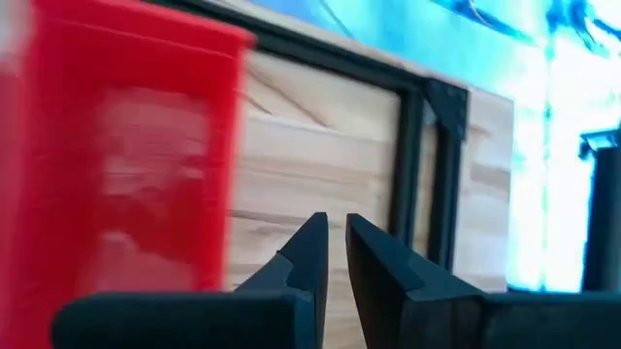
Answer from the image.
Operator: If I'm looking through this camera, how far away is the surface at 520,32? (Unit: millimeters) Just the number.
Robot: 1534
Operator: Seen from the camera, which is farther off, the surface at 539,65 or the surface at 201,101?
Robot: surface at 539,65
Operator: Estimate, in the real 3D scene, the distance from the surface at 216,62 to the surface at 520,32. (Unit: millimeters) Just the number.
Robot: 1829
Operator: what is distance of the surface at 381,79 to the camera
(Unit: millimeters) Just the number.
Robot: 315
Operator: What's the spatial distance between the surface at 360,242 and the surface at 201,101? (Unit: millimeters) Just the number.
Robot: 212
